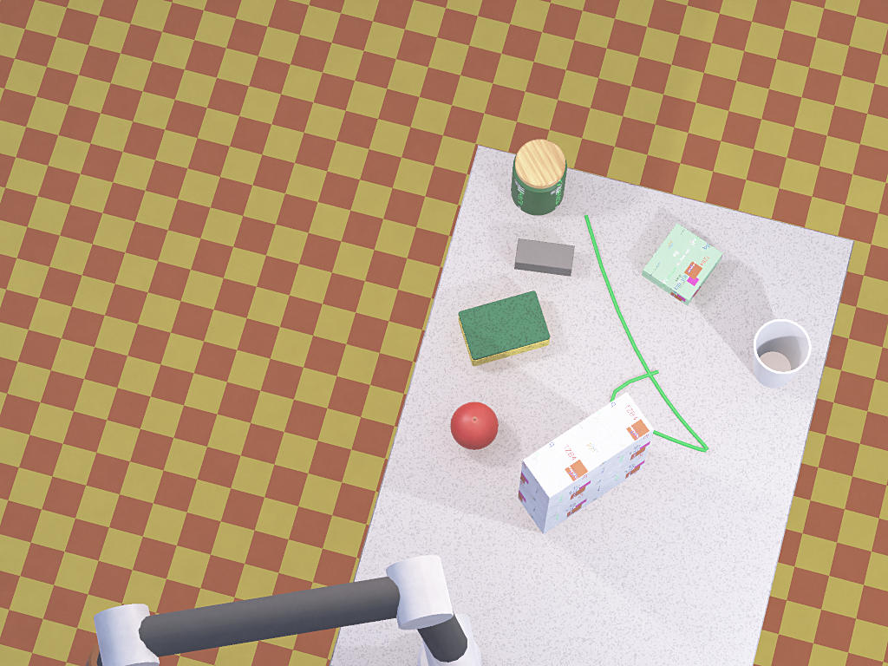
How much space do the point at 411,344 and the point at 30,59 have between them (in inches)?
32.57

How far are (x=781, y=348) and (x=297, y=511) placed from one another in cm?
99.0

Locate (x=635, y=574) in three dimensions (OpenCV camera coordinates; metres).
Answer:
(0.260, 0.328, 3.711)

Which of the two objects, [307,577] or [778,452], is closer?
[778,452]

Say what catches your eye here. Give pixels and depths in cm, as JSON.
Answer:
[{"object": "sponge", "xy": [504, 328], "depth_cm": 377.9}]

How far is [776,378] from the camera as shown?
3.722m

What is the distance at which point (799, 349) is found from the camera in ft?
12.276

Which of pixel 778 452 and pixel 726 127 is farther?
pixel 726 127

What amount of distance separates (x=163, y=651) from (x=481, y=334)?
787mm

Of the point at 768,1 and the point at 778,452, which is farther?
the point at 768,1

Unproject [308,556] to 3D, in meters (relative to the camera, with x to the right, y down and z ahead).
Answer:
(-0.219, 0.360, 4.404)

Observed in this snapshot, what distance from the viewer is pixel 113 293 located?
4537 millimetres

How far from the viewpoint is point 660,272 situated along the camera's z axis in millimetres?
3814

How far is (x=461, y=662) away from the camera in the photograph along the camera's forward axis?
11.534 ft

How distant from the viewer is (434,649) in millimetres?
3432

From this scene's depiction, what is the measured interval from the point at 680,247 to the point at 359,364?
842 millimetres

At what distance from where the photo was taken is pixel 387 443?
4462 mm

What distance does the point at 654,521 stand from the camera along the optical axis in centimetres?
373.3
